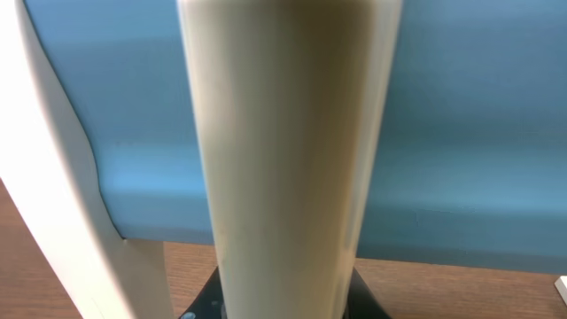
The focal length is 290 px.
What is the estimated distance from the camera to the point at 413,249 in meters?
0.069

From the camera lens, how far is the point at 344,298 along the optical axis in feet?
0.210

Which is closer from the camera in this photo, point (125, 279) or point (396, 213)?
point (396, 213)

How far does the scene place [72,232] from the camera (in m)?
0.080

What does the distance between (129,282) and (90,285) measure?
0.011 meters

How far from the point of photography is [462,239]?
66 millimetres

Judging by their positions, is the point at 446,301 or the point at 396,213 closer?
the point at 396,213

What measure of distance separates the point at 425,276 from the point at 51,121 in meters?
0.312

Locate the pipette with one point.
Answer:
(283, 159)

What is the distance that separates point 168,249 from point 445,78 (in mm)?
343

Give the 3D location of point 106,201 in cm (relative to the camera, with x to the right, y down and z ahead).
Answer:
(-4.8, 1.1, 7.9)

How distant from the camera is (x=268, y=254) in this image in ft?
0.178

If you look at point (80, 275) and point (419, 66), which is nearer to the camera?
point (419, 66)

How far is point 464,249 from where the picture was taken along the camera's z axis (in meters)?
0.067

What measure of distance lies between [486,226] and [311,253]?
40 millimetres

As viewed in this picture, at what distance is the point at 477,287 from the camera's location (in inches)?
10.54

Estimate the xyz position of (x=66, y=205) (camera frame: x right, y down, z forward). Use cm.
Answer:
(-5.7, 1.1, 7.5)

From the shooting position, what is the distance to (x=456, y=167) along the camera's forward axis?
60 mm
